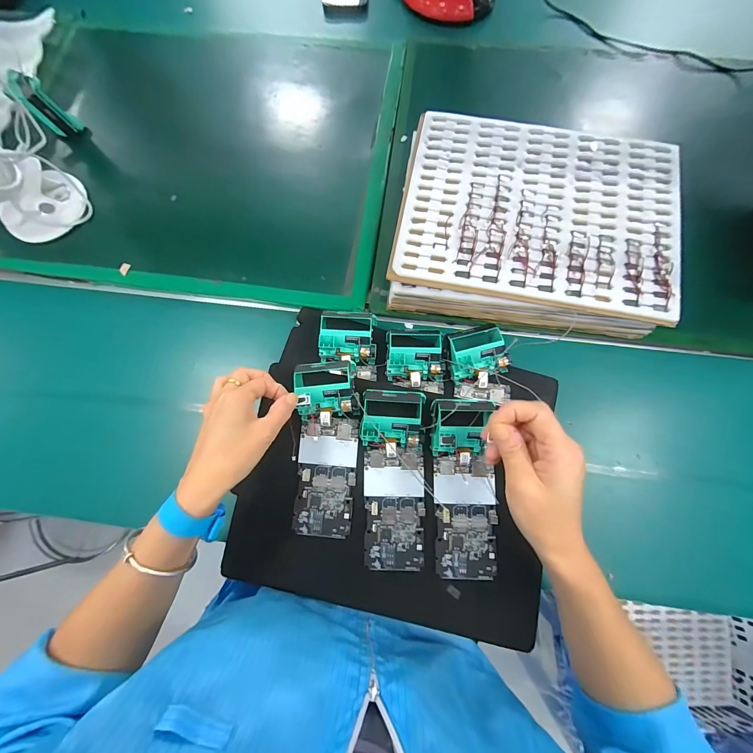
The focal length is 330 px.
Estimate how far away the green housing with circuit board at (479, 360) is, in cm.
40.1
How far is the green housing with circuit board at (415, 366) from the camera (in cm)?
40.7
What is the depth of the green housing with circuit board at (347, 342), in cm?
41.2
